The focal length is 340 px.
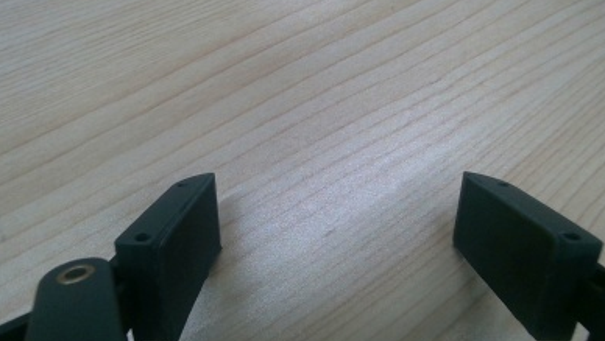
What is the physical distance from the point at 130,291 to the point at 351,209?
0.07m

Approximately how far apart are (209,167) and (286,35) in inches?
2.51

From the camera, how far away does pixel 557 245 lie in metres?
0.06

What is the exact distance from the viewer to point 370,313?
0.10 m

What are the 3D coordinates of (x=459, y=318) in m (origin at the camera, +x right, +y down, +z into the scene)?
(0.048, 0.045, 0.101)

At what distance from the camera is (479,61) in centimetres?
13.6

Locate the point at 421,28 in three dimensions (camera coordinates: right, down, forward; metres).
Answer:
(0.050, -0.059, 0.141)

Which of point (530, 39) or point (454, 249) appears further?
point (530, 39)

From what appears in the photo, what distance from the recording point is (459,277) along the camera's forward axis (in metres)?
0.10

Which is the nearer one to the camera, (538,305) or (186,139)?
(538,305)

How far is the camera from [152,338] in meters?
0.07

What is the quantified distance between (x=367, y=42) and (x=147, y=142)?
94 millimetres

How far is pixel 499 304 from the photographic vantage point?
10.2 cm

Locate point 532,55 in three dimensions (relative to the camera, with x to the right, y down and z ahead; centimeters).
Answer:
(9.3, -4.7, 13.7)

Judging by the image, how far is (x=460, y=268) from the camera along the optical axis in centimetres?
10.7

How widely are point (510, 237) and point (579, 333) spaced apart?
4.0 centimetres

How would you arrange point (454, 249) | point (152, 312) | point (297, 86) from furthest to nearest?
point (297, 86) → point (454, 249) → point (152, 312)

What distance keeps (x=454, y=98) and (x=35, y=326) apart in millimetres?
136

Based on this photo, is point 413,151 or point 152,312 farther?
point 413,151

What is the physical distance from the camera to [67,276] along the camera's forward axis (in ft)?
0.20

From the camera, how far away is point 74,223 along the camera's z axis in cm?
11.1

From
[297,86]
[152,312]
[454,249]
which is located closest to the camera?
[152,312]

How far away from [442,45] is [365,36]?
0.03m
